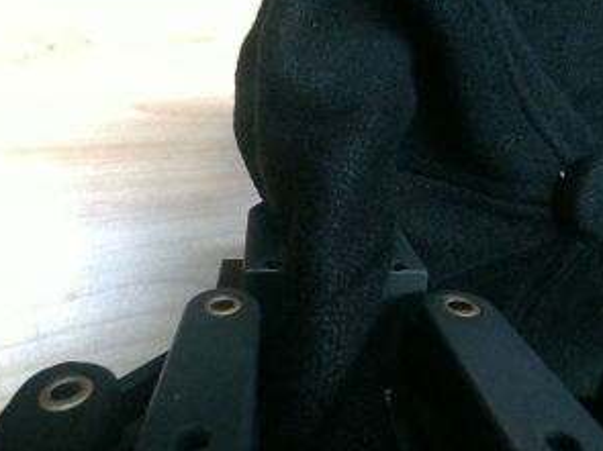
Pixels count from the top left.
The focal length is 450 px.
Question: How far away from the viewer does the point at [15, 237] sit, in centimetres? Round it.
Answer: 18 cm.

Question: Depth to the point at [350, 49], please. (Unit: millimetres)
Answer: 85 mm.

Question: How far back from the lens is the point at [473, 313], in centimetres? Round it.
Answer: 7 cm.

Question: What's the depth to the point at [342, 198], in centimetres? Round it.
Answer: 8 cm.

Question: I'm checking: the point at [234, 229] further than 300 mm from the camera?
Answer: No.

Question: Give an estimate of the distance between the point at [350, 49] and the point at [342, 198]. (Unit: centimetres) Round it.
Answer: 3 cm.

